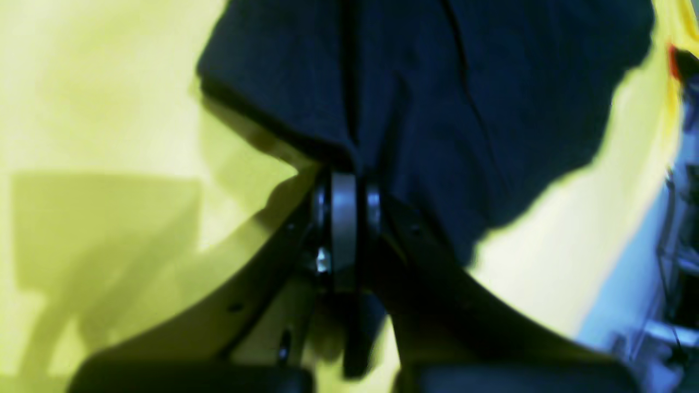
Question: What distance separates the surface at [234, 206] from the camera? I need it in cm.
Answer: 11.0 cm

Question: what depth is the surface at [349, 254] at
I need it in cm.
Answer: 9.6 cm

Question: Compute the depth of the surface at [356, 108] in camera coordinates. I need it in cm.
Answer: 12.8 cm

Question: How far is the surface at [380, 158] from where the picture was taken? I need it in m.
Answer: 0.141 m

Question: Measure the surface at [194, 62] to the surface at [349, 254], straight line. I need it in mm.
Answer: 79 mm

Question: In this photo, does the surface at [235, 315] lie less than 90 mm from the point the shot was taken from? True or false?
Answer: true

